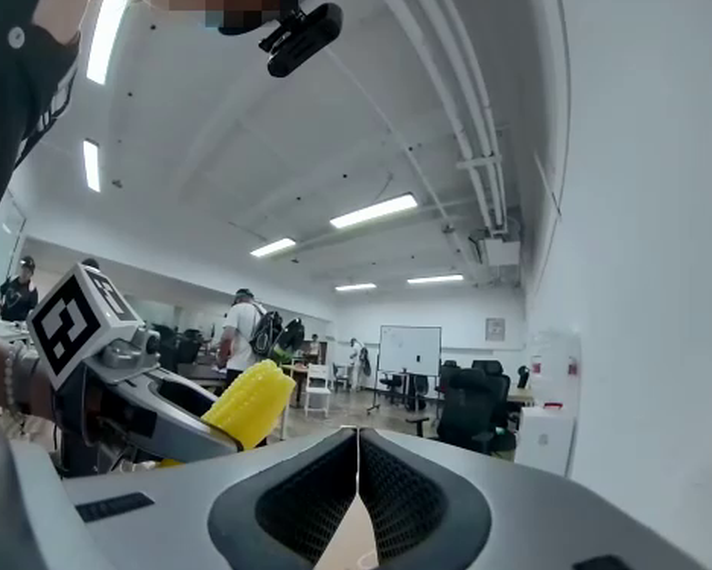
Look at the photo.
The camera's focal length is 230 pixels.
1. Depth reading at pixel (163, 253)? Reply in plain English.
4.26 meters or so.
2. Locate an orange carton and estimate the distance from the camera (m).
I can't spot any orange carton.
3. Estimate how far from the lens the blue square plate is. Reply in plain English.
I don't see a blue square plate.
